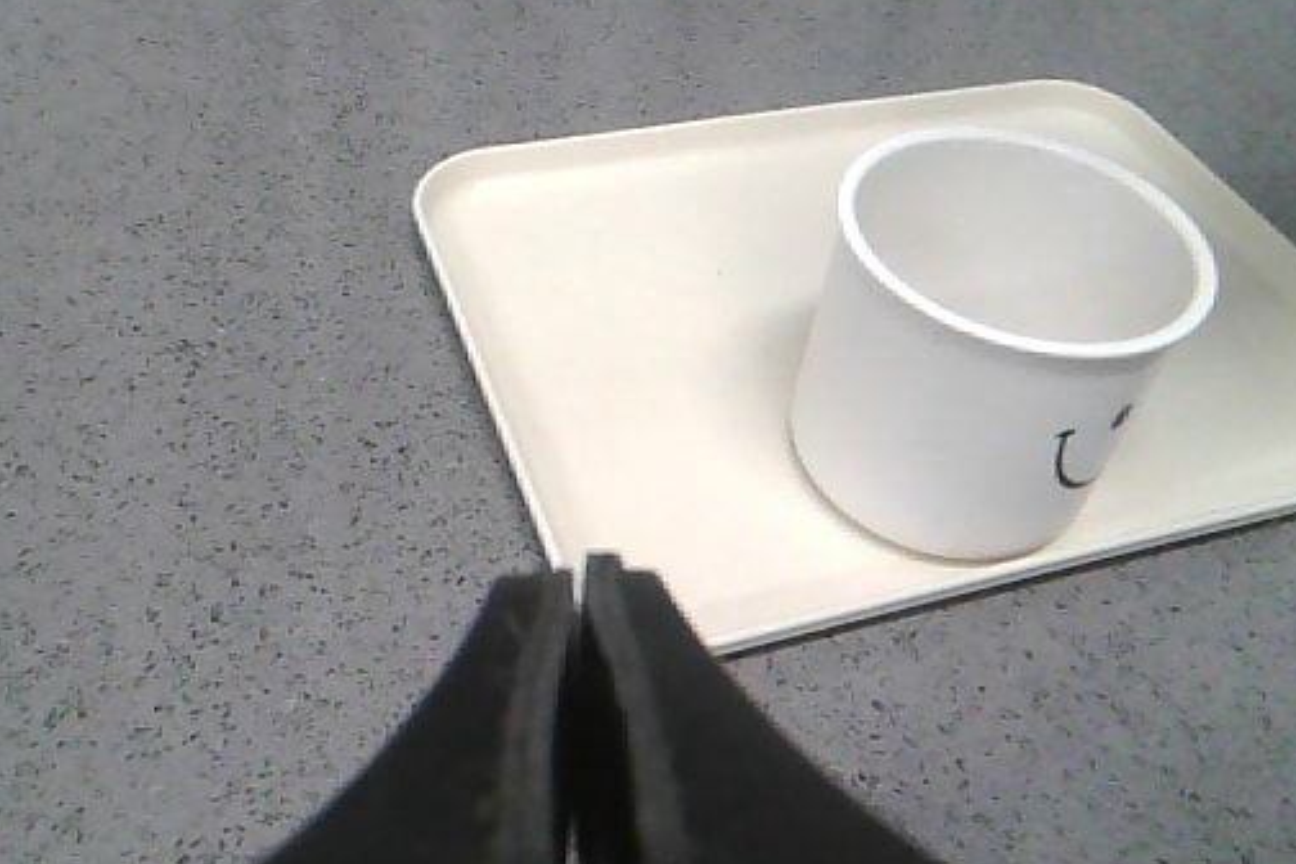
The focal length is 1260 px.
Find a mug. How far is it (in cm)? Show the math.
Position in the image: (1017, 279)
Opposite edges: (956, 557), (1051, 141)
Span in the image = √((1051 − 956)² + (557 − 141)²) = 427 px
Actual span ≈ 11.6 cm
Depth = focal length × actual span ÷ span in the image = 1260 × 11.6 ÷ 427 = 34.2 cm
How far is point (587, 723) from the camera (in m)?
0.110
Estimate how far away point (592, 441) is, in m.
0.371
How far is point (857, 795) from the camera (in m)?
0.299
